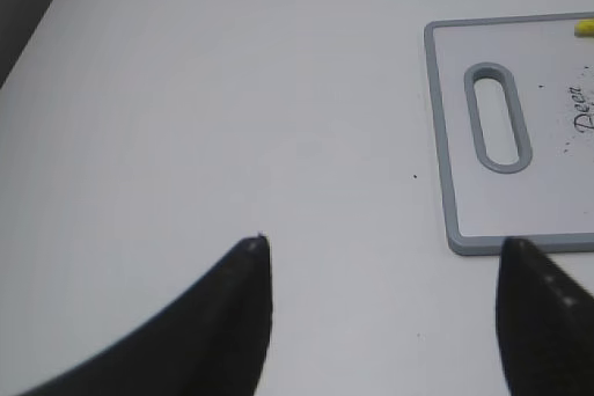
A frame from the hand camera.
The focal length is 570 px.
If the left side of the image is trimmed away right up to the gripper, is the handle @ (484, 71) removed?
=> no
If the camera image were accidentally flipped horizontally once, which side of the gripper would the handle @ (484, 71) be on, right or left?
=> left
